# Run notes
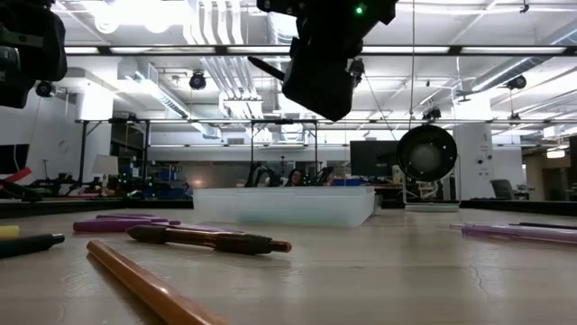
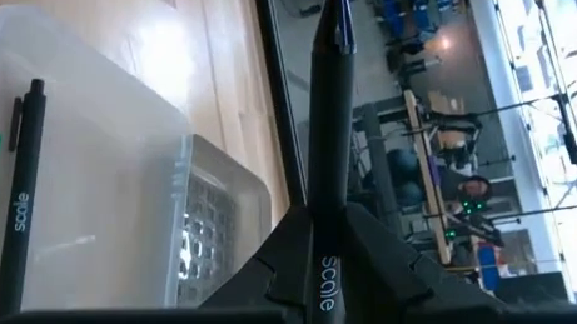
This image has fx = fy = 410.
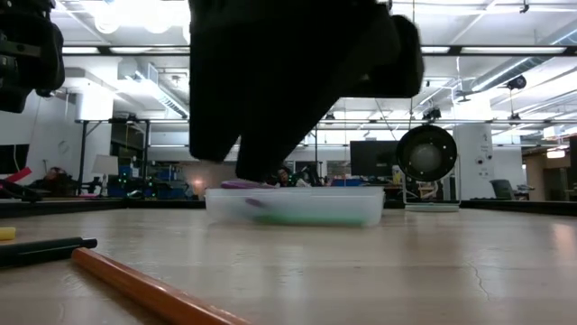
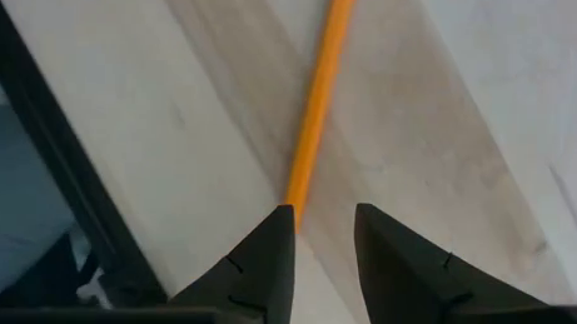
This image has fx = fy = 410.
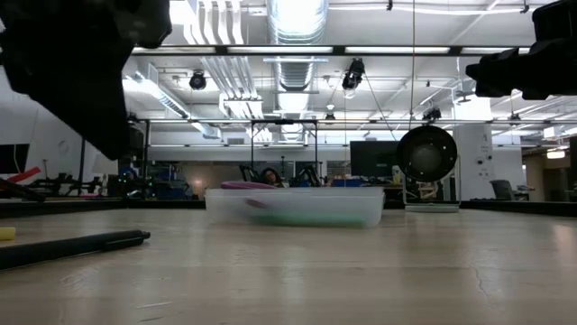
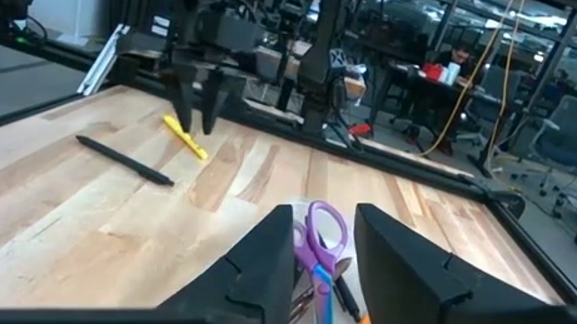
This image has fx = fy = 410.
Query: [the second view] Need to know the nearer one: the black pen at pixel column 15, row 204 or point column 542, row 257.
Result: The black pen at pixel column 15, row 204.
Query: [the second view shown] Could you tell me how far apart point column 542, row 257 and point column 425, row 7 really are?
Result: 7.9 ft.
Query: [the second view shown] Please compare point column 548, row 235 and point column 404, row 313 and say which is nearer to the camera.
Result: Point column 404, row 313.
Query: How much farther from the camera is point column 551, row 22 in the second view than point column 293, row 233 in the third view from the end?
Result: 11.6 ft.
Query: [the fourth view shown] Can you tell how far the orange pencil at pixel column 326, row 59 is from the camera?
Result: 0.4 ft.
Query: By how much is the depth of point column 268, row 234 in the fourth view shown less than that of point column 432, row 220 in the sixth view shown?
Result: 1.7 ft.
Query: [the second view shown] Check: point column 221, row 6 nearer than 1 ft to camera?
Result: No.
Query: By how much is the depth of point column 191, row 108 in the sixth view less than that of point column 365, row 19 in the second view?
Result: 10.6 ft.
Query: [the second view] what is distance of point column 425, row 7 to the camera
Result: 11.8 ft.
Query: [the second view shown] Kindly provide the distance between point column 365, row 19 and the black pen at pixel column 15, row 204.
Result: 12.6 ft.
